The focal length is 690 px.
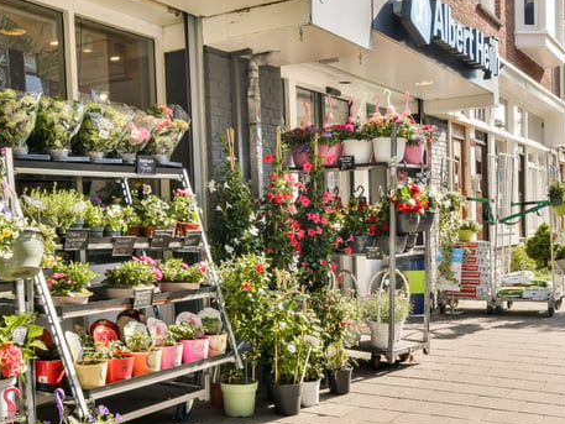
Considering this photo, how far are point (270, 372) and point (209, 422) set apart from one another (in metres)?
0.65

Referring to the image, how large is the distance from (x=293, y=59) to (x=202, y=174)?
169 centimetres

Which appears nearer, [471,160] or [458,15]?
[458,15]

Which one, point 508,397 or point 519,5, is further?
point 519,5

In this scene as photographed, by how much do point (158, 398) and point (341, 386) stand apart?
145cm

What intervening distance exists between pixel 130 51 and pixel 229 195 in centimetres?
143

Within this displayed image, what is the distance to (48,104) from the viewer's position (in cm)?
407

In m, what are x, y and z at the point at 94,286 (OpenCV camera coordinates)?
(-1.25, 0.49, 4.53)

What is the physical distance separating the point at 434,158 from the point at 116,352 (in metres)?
7.71

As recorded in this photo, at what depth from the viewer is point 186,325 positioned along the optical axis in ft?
15.3

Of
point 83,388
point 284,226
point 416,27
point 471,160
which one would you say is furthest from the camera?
point 471,160

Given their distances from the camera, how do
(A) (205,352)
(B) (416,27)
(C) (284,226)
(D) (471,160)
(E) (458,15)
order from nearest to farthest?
(A) (205,352) → (C) (284,226) → (B) (416,27) → (E) (458,15) → (D) (471,160)

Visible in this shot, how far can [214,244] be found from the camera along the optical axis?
18.4 ft

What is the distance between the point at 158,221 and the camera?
4.66 metres

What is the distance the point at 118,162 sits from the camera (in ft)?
14.7

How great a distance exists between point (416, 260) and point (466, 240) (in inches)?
61.6

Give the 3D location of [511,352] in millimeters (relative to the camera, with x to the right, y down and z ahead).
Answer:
(2266, 1398, 6963)

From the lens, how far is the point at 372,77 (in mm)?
8450

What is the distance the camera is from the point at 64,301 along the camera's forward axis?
3914 millimetres

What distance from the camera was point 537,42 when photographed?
45.5 ft

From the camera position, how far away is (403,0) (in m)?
6.73

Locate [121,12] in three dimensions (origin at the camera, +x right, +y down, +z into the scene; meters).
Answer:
(-1.28, -1.58, 5.38)

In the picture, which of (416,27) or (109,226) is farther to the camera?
(416,27)
